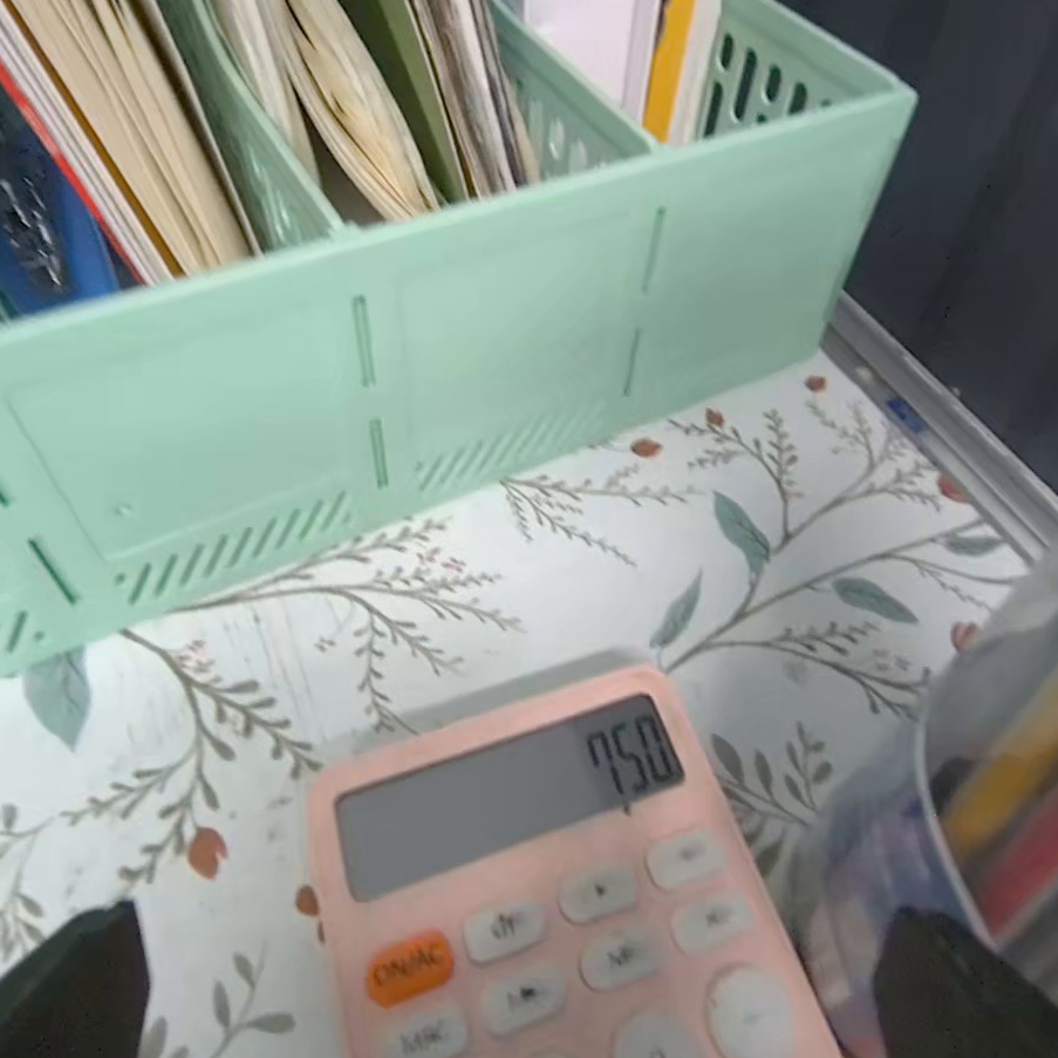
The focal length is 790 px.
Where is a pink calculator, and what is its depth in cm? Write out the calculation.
Pixel: (587, 983)
Endpoints: (342, 1035), (783, 931)
Size in the image = sqrt((783 - 342)^2 + (1035 - 931)^2) = 453 px
Real size: about 9.2 cm
Distance from the camera = focal length * real size / size in the image = 790 * 9.2 / 453 = 16.0 cm
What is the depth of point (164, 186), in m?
0.217
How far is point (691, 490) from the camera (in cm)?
26.3
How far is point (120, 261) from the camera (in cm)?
24.4
